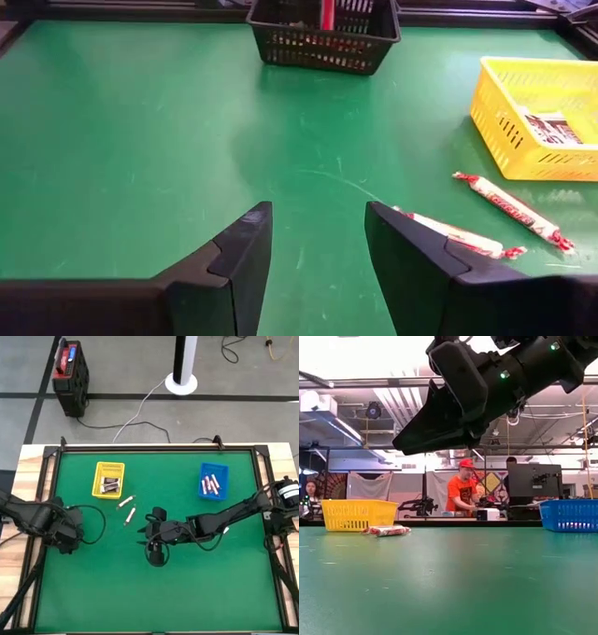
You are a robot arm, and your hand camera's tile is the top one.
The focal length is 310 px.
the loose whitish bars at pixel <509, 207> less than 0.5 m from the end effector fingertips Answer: Yes.
